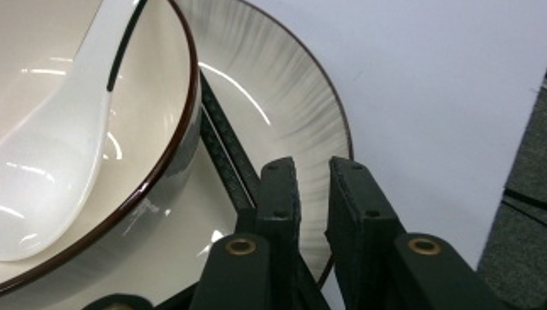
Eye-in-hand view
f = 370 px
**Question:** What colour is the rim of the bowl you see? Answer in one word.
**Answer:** Brown

**Question:** In this picture, how far from the camera is pixel (x=215, y=143), in mm? Use a full sentence.
**Answer:** Pixel (x=215, y=143) lies at roughly 138 mm from the camera.

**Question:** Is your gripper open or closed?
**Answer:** Slightly open

**Question:** What's the depth of pixel (x=70, y=305) in this frame, in mm? Use a full sentence.
**Answer:** Pixel (x=70, y=305) sits 130 mm from the camera.

**Question:** Is the separation between pixel (x=392, y=173) and the camera under 100 mm?
**Answer:** No

**Question:** distance from camera to the plate at (x=278, y=97), in mm? Use a full sentence.
**Answer:** The plate at (x=278, y=97) sits 168 mm from the camera.

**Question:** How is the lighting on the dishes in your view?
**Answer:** The light is bright enough to see the dishes clearly, with shiny reflections on their glazed surfaces.

